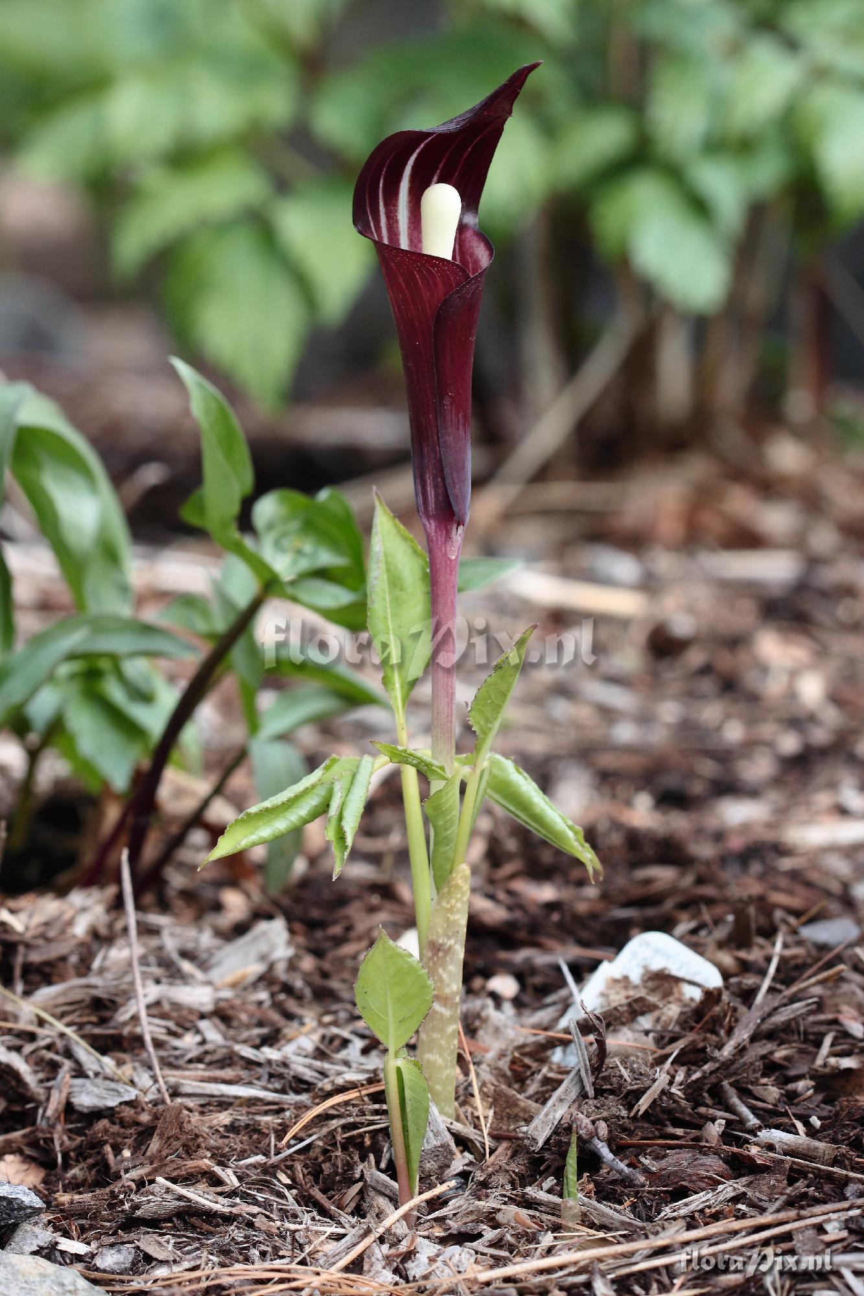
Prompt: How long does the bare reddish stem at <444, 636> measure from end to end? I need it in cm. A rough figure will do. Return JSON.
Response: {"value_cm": 5}

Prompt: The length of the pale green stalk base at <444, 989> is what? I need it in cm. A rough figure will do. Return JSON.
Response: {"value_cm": 5}

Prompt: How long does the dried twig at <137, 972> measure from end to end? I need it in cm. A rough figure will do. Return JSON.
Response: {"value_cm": 6}

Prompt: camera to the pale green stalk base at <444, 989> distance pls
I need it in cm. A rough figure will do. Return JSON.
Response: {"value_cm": 37}

